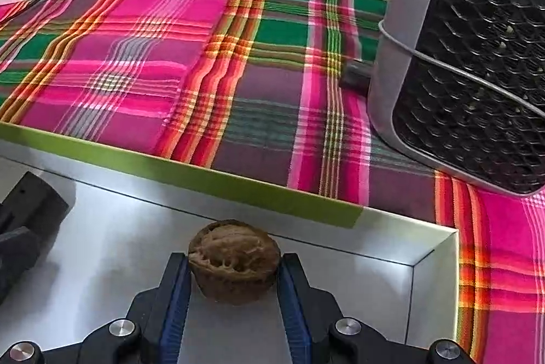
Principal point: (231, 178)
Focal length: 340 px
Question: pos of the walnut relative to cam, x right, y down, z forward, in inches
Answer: (0.0, 1.0, 4.2)

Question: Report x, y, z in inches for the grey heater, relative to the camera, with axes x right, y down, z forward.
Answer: (4.0, -1.6, 3.6)

